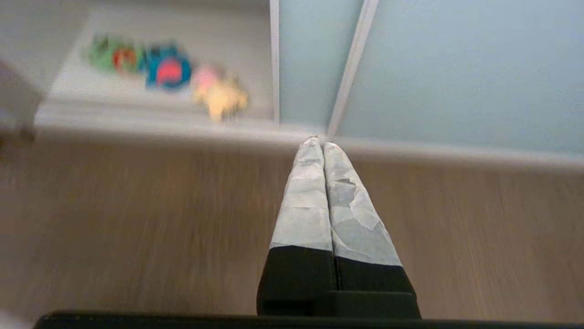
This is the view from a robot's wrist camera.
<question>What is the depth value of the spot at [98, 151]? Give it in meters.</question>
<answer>0.985</answer>
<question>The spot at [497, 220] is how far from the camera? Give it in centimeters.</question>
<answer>99.7</answer>
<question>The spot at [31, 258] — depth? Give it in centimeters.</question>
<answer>82.9</answer>
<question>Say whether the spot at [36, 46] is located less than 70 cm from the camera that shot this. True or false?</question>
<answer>False</answer>
